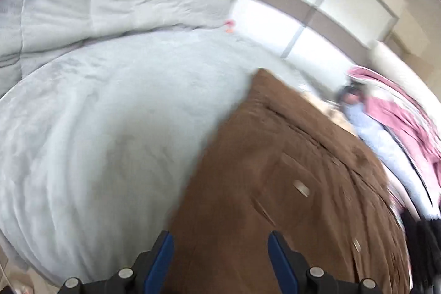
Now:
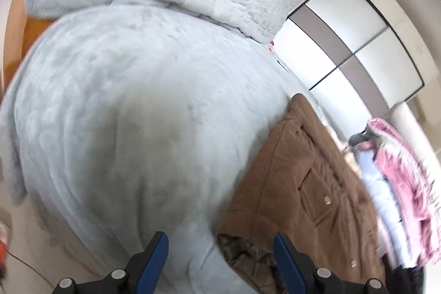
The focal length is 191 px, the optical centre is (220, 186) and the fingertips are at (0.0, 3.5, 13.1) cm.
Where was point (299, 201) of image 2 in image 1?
[250, 213]
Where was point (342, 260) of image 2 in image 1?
[334, 254]
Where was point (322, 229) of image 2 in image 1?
[298, 228]
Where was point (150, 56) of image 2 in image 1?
[64, 116]
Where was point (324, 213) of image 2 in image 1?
[300, 211]
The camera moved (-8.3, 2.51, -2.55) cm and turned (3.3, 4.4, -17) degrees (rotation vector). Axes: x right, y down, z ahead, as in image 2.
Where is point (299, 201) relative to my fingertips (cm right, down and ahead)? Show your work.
Match in image 1: (250, 213)
Lens distortion: small
Without the rotation = (250, 213) rotated by (-3.3, -4.4, 17) degrees = (225, 229)
Shift in x = 225 - 299 = -74 px
Pixels from centre = 225 - 220 = 5 px
Depth = (focal length * move right - pixels from centre * move ahead) / shift = (191 * (-8.3) - 5 * (-2.55)) / (-74) = (-1585.3 - (-12.75)) / (-74) = -1572.55 / (-74) = 21.3 cm
Right of the camera ≈ 9.3 cm
Down from the camera ≈ 1.7 cm
Offset = (right, down, depth) - fingertips = (9.3, 1.7, 21.3) - (0.0, 3.5, 13.1) = (9.3, -1.8, 8.2) cm
Would the fingertips close on that exact spot? no
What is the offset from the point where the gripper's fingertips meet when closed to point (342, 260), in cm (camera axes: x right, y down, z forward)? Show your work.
Match in image 1: (334, 254)
Lens distortion: too large to triangulate
Depth by eye ≈ 22.7 cm
Right of the camera ≈ 18.2 cm
Down from the camera ≈ 11.0 cm
Offset = (right, down, depth) - fingertips = (18.2, 11.0, 22.7) - (0.0, 3.5, 13.1) = (18.2, 7.5, 9.6) cm
Would the fingertips close on that exact spot? no
